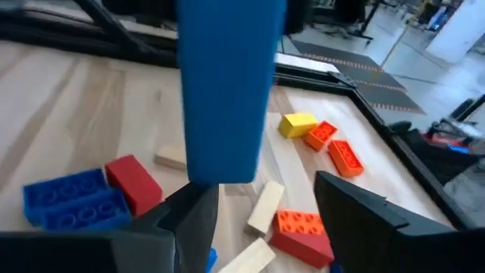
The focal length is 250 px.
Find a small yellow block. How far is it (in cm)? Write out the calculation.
Pixel: (297, 122)
Opposite edges: (279, 125), (316, 125)
Size in pixels = 316 − 279 = 37 px
True size ≈ 6.7 cm
Depth = focal length × true size ÷ size in pixels = 250 × 6.7 ÷ 37 = 45.3 cm
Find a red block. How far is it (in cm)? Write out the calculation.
Pixel: (129, 177)
Opposite edges: (122, 191), (147, 172)
Size in pixels = √((147 − 122)² + (191 − 172)²) = 31 px
True size ≈ 3.0 cm
Depth = focal length × true size ÷ size in pixels = 250 × 3.0 ÷ 31 = 24.2 cm
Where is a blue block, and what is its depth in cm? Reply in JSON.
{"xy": [46, 194], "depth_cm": 22.4}
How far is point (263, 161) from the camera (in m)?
0.370
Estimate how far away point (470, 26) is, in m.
4.566
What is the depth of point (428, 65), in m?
4.953
